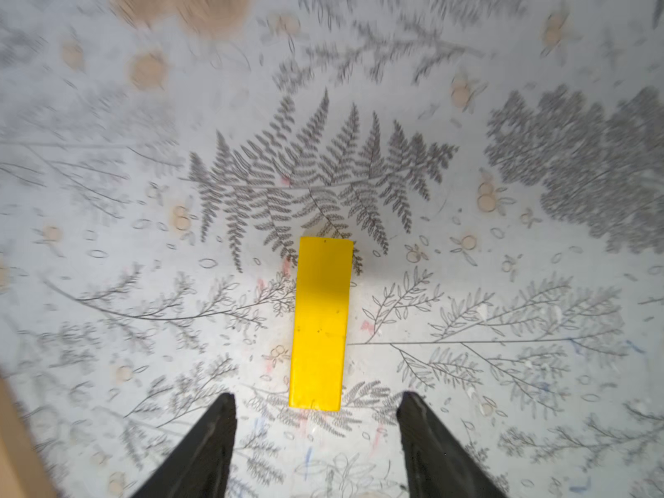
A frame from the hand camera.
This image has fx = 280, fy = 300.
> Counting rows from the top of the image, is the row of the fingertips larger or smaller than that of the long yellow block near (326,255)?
larger
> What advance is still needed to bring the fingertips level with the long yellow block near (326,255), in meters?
about 0.072 m
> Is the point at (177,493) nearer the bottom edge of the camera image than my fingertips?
yes
